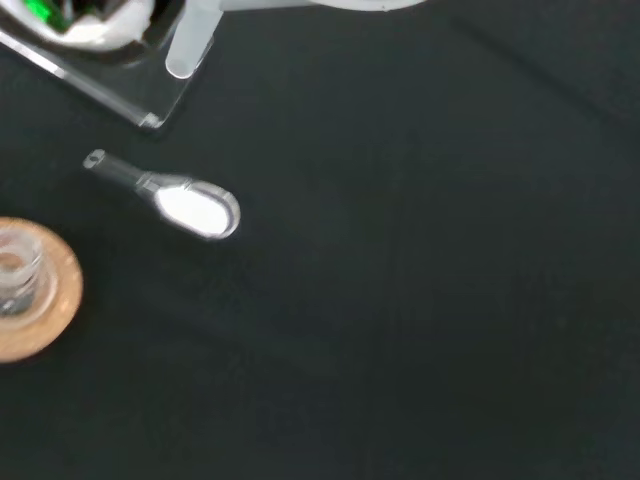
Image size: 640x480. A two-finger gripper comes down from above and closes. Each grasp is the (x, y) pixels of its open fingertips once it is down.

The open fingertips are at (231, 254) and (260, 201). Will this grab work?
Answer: No

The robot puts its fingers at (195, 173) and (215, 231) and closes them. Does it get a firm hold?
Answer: No

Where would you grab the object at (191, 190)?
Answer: [[188, 229], [219, 174]]

